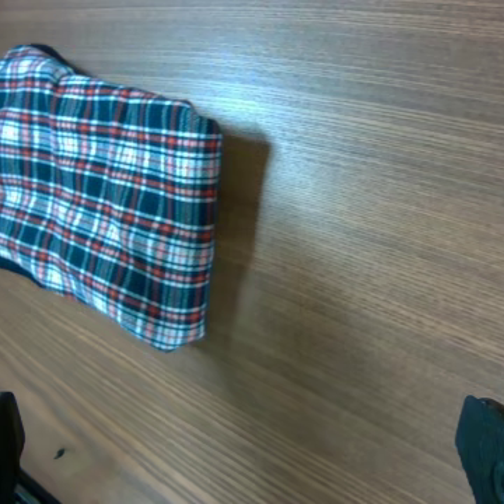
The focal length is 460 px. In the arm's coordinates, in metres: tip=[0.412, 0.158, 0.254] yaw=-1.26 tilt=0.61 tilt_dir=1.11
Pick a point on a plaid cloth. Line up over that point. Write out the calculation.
Plaid cloth: at (88, 170)
Where the gripper would land: (415, 294)
Gap right in the image ≈ -0.301 m
Gap up in the image ≈ 0.107 m
Image right, in the arm's axes = (cos(yaw), sin(yaw)) = (cos(-1.26), sin(-1.26)) = (0.306, -0.952)
Image up, in the arm's axes = (-sin(yaw), cos(yaw)) = (0.952, 0.306)
Move = gap right × image right + gap up × image up = -0.301 × (0.306, -0.952) + 0.107 × (0.952, 0.306) = (0.010, 0.319) m
Target = tip + move = (0.412, 0.158) + (0.010, 0.319) = (0.422, 0.477) m
Distance to move = √(0.010² + 0.319²) = 0.319 m
Lined up to begin with (within 0.02 m)? 0.319 ≥ 0.02, so no
